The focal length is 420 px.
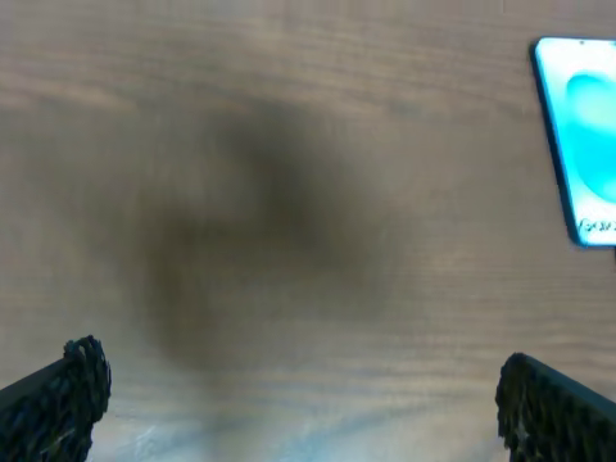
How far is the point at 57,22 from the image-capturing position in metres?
0.260

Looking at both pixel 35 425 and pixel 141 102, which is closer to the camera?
pixel 35 425

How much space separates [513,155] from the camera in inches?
11.14

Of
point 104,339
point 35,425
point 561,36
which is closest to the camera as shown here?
point 35,425

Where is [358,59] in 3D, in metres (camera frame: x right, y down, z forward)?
(0.035, -0.117, 0.285)

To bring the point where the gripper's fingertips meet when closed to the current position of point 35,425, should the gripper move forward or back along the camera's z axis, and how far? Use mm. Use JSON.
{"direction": "back", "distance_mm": 21}

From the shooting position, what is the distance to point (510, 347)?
246 mm

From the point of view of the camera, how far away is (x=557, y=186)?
0.281m

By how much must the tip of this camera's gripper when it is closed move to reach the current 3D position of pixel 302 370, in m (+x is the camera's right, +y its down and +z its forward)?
(-0.001, 0.042, 0.131)

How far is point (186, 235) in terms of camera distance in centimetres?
23.6

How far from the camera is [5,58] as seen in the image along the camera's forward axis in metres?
0.249

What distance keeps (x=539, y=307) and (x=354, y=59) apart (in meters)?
0.200

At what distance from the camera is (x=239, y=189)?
0.248 meters

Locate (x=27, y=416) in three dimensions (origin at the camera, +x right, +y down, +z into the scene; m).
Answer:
(-0.049, 0.032, 0.072)

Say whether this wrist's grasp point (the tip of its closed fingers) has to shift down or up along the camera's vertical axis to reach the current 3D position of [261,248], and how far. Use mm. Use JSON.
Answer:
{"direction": "up", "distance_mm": 24}

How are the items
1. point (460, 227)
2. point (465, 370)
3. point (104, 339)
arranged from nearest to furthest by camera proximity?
point (104, 339) < point (465, 370) < point (460, 227)

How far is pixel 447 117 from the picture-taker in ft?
0.929

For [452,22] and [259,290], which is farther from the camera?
[452,22]

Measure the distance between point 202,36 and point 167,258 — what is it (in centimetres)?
14.9

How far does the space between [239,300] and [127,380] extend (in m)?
0.069

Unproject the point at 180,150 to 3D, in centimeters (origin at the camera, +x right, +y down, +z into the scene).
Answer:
(-7.7, -4.8, 24.9)

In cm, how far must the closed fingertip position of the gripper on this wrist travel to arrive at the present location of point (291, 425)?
14.0

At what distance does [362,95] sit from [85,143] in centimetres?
17.5

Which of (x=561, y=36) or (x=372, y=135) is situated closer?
(x=372, y=135)

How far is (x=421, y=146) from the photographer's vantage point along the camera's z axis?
274 mm

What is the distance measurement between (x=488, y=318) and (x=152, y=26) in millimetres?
281

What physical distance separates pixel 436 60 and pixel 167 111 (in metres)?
0.188
